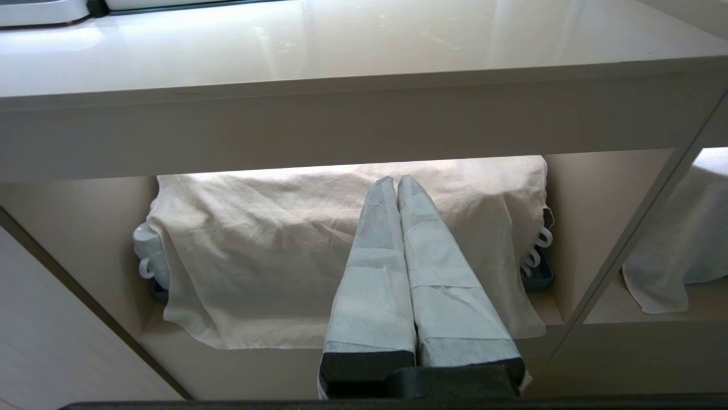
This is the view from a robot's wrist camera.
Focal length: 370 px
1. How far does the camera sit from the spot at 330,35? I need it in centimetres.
Close to 42.7 cm.
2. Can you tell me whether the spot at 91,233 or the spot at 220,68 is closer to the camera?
That would be the spot at 220,68.
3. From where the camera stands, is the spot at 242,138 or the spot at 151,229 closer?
The closer one is the spot at 242,138.
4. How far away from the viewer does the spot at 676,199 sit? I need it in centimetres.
That's 65.8 cm.
